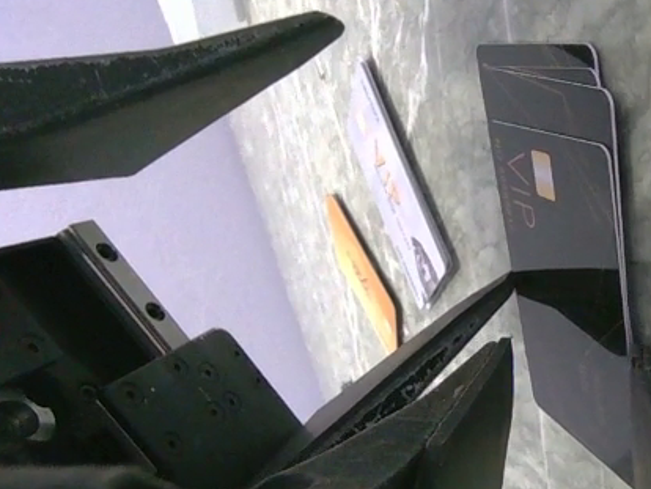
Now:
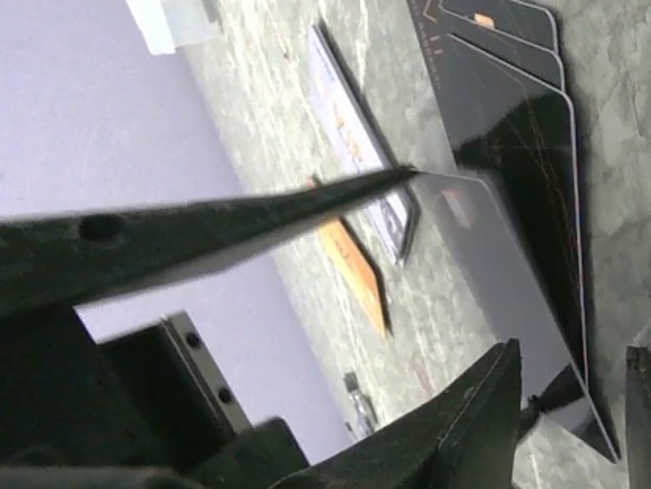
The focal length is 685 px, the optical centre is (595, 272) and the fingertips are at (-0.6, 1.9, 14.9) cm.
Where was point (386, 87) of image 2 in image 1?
[437, 142]
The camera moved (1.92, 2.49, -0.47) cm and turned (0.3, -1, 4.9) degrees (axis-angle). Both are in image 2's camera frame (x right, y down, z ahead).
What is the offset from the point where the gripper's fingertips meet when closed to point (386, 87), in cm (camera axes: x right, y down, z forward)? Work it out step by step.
Match in image 1: (437, 142)
Lens distortion: small
With the camera's turn undone = (437, 142) rotated by (-0.3, 1, -4.9) degrees = (439, 160)
Shift in y = 160 − 87 = 73 px
Pixels from centre = 160 − 272 = -112 px
Depth = (focal length × move down − pixels from centre × move ahead) ÷ shift = (685 × 2.49 − (-112) × (-0.47)) ÷ 73 = (1705.65 − 52.64) ÷ 73 = 1653.01 ÷ 73 = 22.6 cm
Right of the camera = (x − centre x) × depth ÷ focal length = (386 − 595) × 22.6 ÷ 685 = -6.9 cm
Down from the camera = (y − centre y) × depth ÷ focal length = (87 − 272) × 22.6 ÷ 685 = -6.1 cm
From the fingertips = (right, down, depth) − fingertips = (-6.9, -6.1, 22.6) − (-0.6, 1.9, 14.9) = (-6.3, -8.0, 7.7) cm
Between the fingers? no
